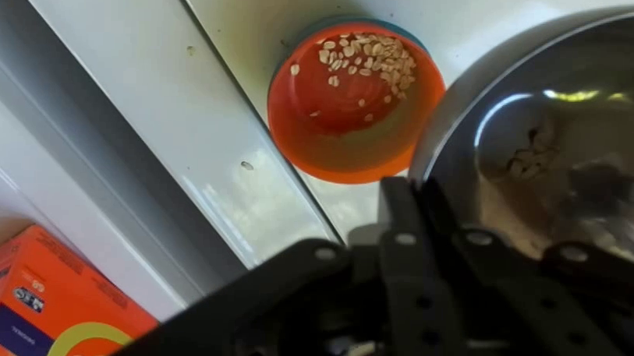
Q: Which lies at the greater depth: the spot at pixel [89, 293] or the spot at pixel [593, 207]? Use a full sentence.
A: Between the spot at pixel [89, 293] and the spot at pixel [593, 207], the object deeper in the scene is the spot at pixel [89, 293].
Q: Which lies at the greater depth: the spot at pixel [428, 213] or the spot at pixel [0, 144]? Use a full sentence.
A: Between the spot at pixel [428, 213] and the spot at pixel [0, 144], the object deeper in the scene is the spot at pixel [0, 144].
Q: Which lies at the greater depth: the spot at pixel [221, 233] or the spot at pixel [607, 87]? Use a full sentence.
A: Between the spot at pixel [221, 233] and the spot at pixel [607, 87], the object deeper in the scene is the spot at pixel [221, 233].
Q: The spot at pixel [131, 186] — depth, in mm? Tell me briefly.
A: The spot at pixel [131, 186] sits 526 millimeters from the camera.
